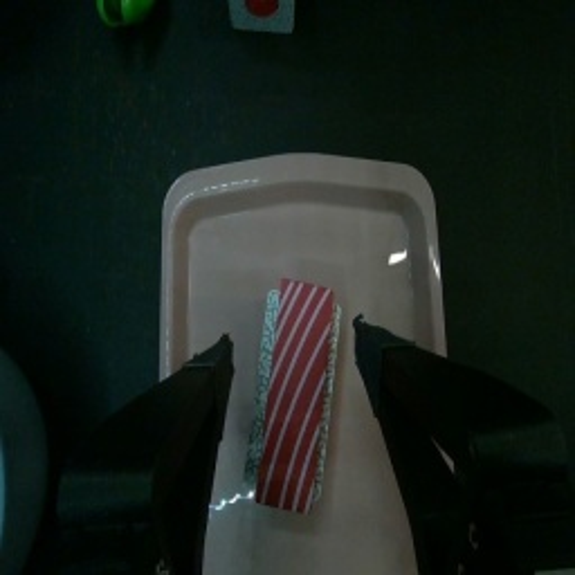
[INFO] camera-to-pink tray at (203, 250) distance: 7.1in
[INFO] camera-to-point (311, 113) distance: 7.4in
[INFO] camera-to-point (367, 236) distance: 7.2in
